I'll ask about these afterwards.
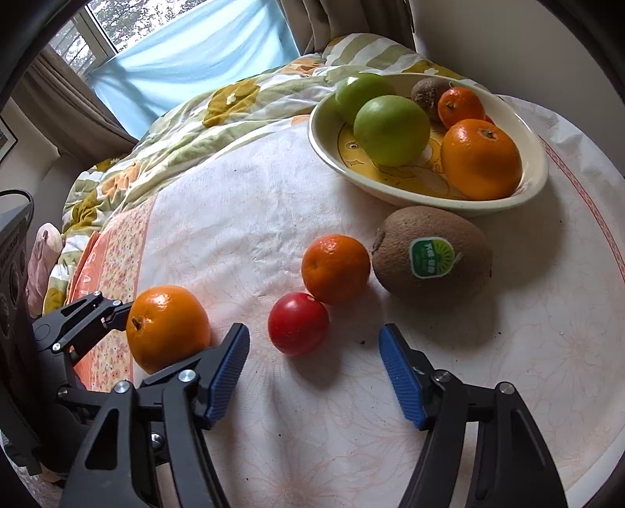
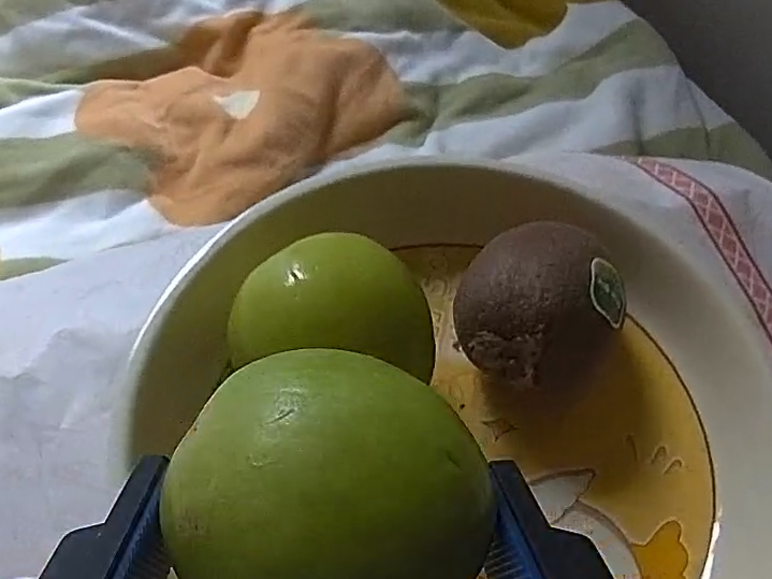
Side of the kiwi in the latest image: right.
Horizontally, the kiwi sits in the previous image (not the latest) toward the right.
